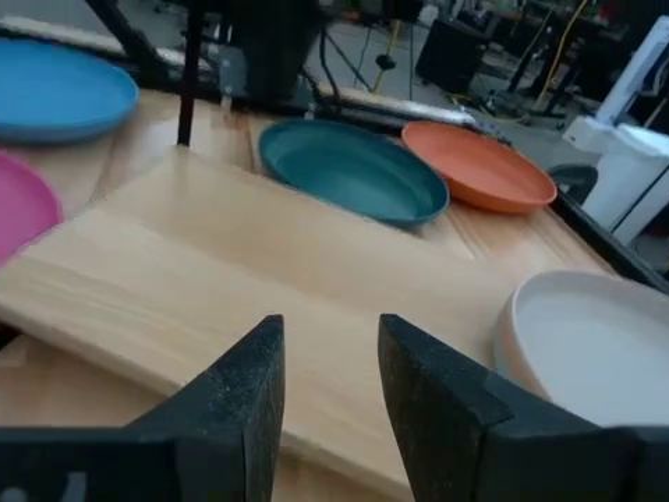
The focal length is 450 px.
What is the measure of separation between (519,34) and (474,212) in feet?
12.79

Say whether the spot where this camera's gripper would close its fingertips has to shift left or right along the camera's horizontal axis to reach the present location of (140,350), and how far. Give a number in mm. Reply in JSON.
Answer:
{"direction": "left", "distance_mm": 87}

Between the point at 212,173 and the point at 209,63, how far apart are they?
0.33 meters

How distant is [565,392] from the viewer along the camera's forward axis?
260mm

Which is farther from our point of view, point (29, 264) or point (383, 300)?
point (383, 300)

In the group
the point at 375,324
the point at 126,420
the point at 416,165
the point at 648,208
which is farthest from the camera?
the point at 648,208

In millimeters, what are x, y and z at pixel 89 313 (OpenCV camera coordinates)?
(-114, 29, 200)

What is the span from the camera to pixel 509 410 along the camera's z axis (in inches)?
2.51

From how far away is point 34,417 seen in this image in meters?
0.19

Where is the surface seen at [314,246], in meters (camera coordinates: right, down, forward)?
(-0.014, -0.003, 0.300)

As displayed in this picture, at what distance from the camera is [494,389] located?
7.0 cm

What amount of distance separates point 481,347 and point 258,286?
133 millimetres

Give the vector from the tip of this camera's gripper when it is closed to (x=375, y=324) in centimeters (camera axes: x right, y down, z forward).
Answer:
(2.2, 2.2, 14.9)

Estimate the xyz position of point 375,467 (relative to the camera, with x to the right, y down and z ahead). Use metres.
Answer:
(0.017, 0.089, 0.187)

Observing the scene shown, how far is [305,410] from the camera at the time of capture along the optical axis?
0.20m

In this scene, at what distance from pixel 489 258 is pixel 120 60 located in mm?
469

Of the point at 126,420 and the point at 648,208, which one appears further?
the point at 648,208

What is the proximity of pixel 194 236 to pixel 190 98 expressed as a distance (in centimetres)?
11.7

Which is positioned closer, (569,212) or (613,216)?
(569,212)

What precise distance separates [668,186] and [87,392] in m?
2.71

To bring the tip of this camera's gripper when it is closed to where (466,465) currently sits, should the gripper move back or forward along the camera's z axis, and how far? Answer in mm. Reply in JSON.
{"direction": "back", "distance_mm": 45}

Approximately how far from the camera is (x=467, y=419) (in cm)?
6.4

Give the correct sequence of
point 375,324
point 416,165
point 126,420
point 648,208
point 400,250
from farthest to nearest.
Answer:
point 648,208
point 416,165
point 400,250
point 375,324
point 126,420

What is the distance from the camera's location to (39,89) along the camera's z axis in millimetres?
423

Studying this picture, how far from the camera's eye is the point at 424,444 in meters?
0.08

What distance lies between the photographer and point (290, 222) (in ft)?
1.03

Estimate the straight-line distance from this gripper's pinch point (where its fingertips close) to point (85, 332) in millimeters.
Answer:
140
